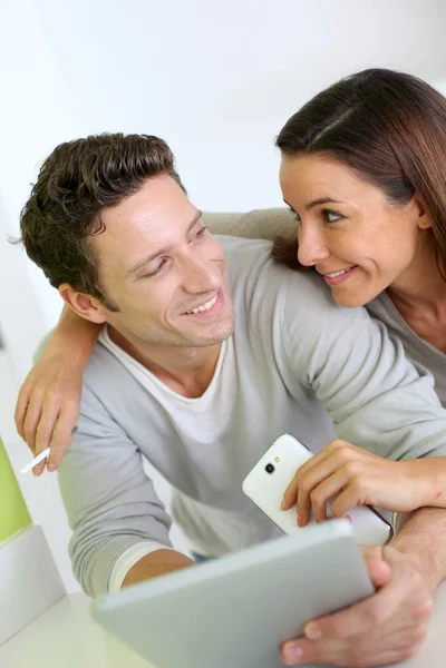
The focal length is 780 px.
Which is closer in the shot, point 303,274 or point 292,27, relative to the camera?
point 303,274

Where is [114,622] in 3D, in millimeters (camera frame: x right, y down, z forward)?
(-93, 248, 670)

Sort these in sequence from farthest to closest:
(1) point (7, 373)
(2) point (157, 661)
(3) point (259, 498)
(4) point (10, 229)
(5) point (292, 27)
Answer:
(5) point (292, 27), (4) point (10, 229), (1) point (7, 373), (3) point (259, 498), (2) point (157, 661)

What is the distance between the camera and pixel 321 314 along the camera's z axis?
1.23 metres

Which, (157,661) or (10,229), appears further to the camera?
(10,229)

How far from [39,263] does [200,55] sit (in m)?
1.77

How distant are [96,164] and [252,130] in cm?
185

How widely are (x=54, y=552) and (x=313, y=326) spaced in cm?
86

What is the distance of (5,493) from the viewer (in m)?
1.29

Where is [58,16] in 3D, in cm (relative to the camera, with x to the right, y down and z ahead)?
(-60, -116, 284)

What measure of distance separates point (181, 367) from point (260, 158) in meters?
1.78

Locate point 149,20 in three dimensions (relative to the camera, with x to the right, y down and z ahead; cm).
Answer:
(-26, -114, 283)

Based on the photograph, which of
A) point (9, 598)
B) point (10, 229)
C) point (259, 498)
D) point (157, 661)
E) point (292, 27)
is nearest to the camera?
point (157, 661)

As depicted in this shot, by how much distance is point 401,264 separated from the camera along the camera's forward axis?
1.27 m

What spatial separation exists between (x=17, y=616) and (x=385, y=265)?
0.81 metres

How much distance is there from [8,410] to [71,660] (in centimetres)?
66

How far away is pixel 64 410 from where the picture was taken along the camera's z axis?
1.26m

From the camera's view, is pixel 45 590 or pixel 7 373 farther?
pixel 7 373

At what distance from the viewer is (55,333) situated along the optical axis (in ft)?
4.68

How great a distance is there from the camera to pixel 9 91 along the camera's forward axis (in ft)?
8.17

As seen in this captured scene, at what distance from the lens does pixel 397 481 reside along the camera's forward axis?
0.96 meters

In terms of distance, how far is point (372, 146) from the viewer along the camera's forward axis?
3.84 ft

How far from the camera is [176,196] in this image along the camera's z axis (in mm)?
1233
